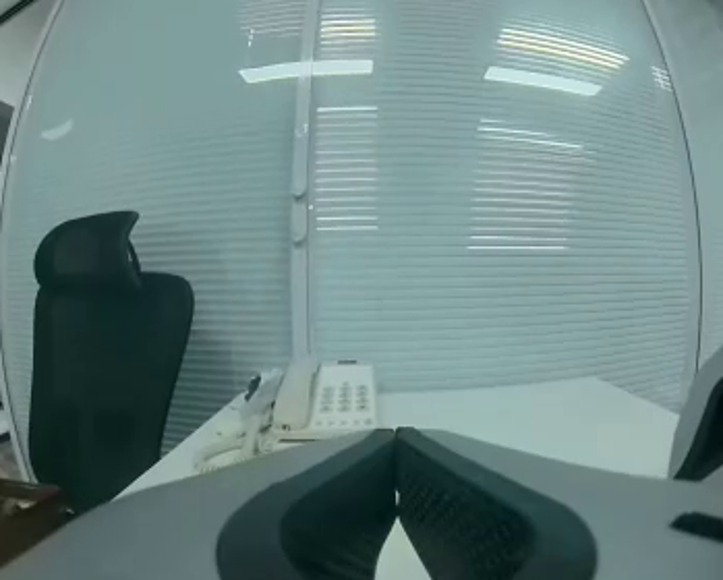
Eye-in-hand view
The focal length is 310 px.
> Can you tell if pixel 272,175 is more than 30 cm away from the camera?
Yes
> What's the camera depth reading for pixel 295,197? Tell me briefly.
It's about 66.6 cm away.
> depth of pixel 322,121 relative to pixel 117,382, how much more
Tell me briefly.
by 14.7 cm
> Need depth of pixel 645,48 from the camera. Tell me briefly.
It's roughly 61.1 cm from the lens.
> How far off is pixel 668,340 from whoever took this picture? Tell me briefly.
Approximately 62.5 cm.
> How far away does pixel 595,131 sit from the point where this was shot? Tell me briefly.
Pixel 595,131 sits about 63.1 cm away.
